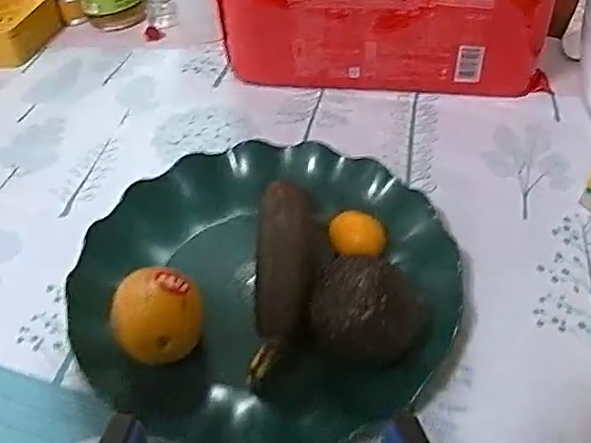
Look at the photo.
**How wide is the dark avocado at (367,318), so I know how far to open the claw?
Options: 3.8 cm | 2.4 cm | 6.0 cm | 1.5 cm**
6.0 cm

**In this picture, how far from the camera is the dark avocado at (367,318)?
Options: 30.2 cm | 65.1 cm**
30.2 cm

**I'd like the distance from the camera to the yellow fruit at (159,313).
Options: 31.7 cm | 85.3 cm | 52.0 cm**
31.7 cm

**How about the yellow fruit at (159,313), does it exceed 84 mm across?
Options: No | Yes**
No

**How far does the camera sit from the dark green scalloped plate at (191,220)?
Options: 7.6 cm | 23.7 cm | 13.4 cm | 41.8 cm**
41.8 cm

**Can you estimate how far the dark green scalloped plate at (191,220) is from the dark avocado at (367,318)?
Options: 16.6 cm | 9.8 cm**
16.6 cm

